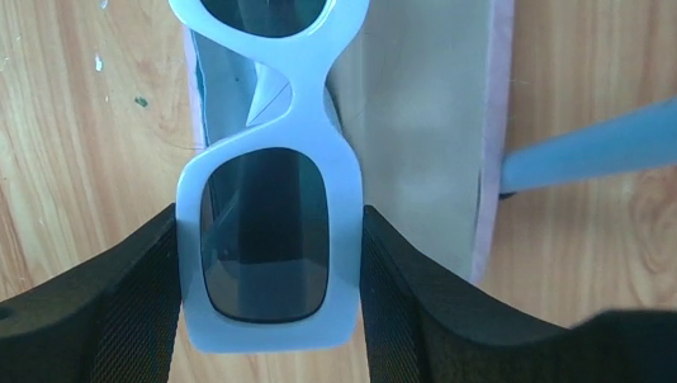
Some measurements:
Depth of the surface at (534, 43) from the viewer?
It's about 20.1 cm away.
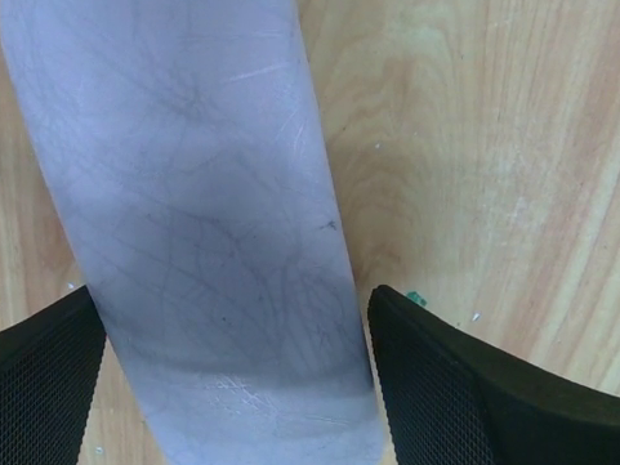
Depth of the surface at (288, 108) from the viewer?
It's about 11.0 cm away.
